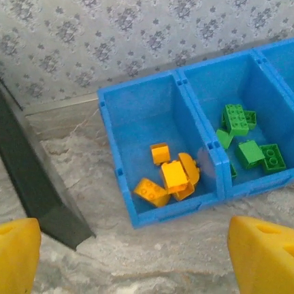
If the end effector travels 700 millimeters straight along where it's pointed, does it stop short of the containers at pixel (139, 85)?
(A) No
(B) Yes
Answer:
(A)
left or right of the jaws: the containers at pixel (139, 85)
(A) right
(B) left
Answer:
(A)
